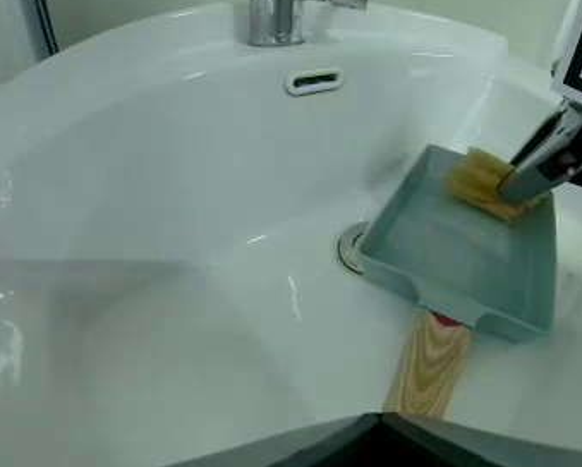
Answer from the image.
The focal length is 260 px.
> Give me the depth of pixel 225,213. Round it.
about 22 cm
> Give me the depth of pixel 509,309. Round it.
about 16 cm
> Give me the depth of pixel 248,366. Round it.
about 17 cm
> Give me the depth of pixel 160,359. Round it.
about 17 cm
